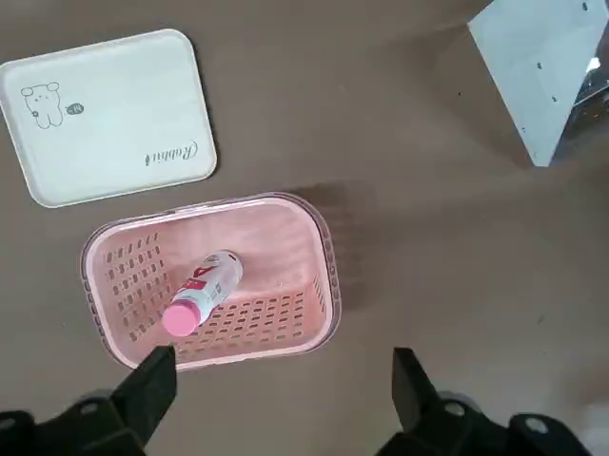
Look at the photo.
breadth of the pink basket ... 19.8 centimetres
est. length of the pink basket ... 29.7 centimetres
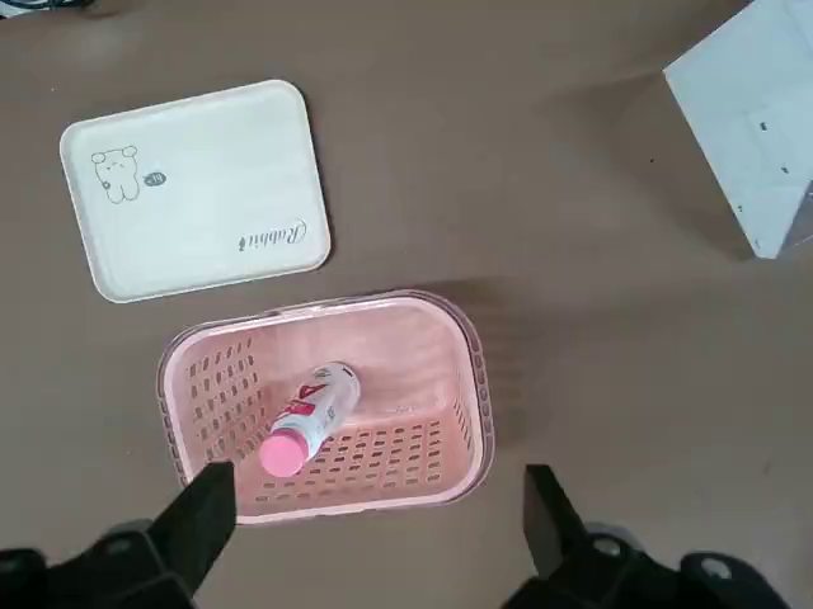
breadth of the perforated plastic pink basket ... 20.0 centimetres
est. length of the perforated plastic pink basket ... 29.8 centimetres
